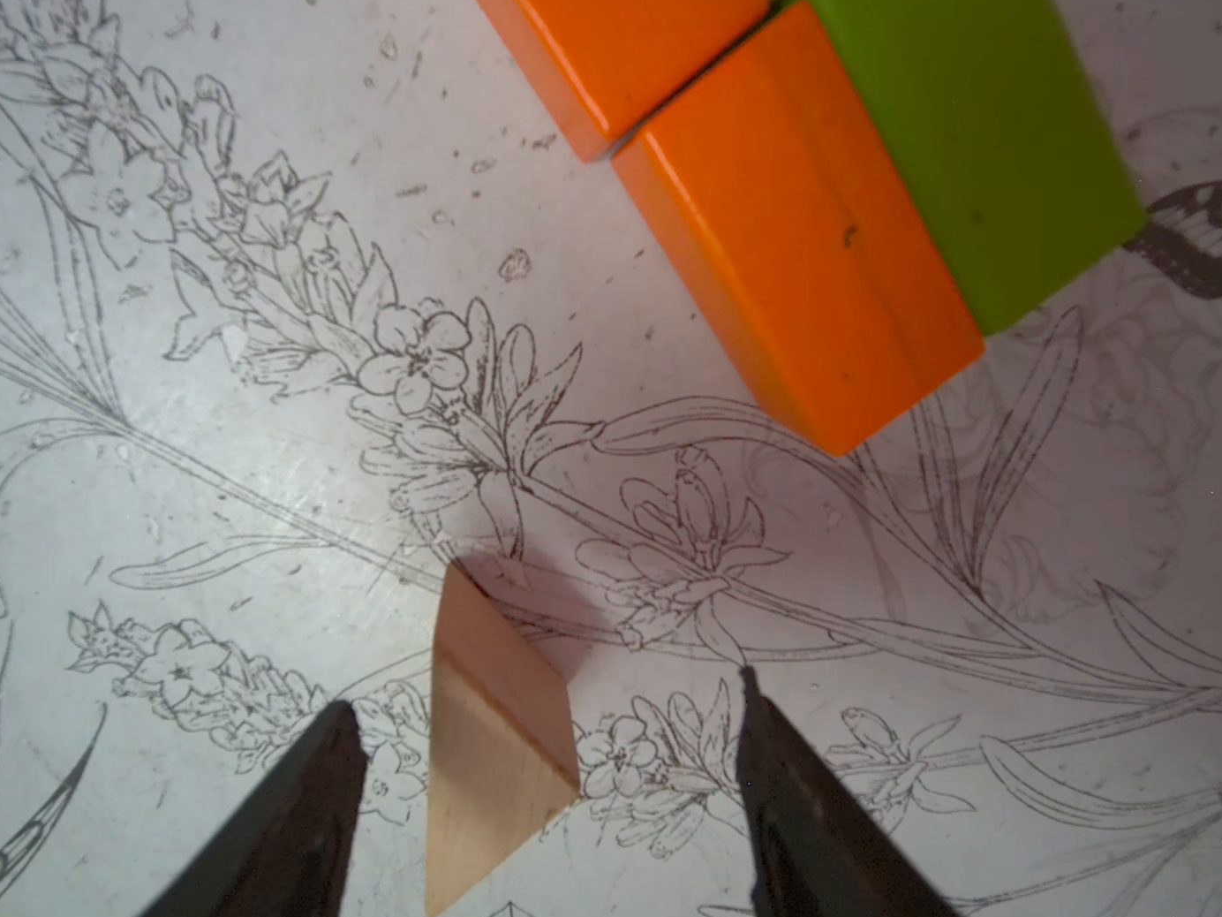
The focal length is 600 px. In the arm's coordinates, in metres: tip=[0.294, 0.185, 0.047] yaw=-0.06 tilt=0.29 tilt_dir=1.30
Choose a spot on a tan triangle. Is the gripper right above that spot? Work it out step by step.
Tan triangle: pixel (495, 760)
Where the gripper would land: (541, 600)
Offset right in the image ≈ -0.009 m
Offset up in the image ≈ -0.014 m
Image right, in the arm's axes = (cos(yaw), sin(yaw)) = (cos(-0.06), sin(-0.06)) = (0.998, -0.060)
Image up, in the arm's axes = (-sin(yaw), cos(yaw)) = (0.060, 0.998)
Move = offset right * image right + offset up * image up = -0.009 * (0.998, -0.060) + (-0.014) * (0.060, 0.998) = (-0.010, -0.013) m
Target = tip + move = (0.294, 0.185) + (-0.010, -0.013) = (0.284, 0.172) m
Distance to move = sqrt((-0.010)^2 + (-0.013)^2) = 0.016 m
Lined up (within 0.02 m)? 0.016 < 0.02, so yes
